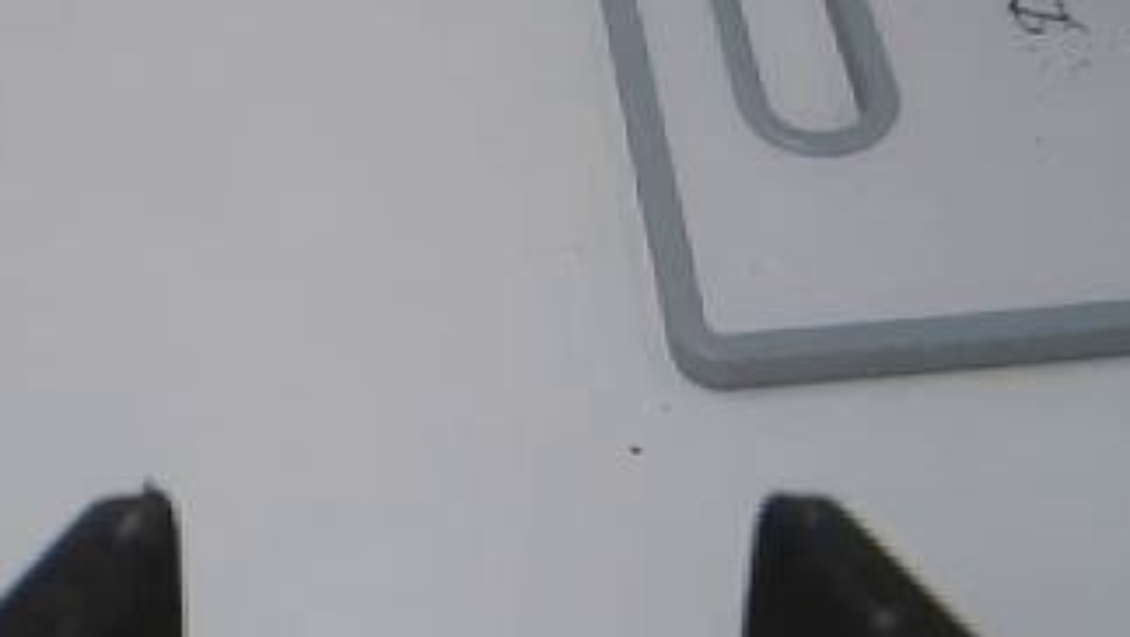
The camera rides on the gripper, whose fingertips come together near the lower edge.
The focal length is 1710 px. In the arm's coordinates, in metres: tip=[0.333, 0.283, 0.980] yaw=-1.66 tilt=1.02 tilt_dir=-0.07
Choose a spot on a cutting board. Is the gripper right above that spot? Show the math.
Cutting board: at (946, 292)
Where the gripper would land: below the picture
Gap right in the picture ≈ 0.111 m
Gap up in the picture ≈ 0.177 m
Picture right, in the arm's axes = (cos(yaw), sin(yaw)) = (cos(-1.66), sin(-1.66)) = (-0.089, -0.996)
Picture up, in the arm's axes = (-sin(yaw), cos(yaw)) = (0.996, -0.089)
Move = gap right × picture right + gap up × picture up = 0.111 × (-0.089, -0.996) + 0.177 × (0.996, -0.089) = (0.166, -0.126) m
Goal = tip + move = (0.333, 0.283) + (0.166, -0.126) = (0.499, 0.157) m
Length of the move = √(0.166² + (-0.126)²) = 0.208 m
Lined up (within 0.02 m)? 0.208 ≥ 0.02, so no
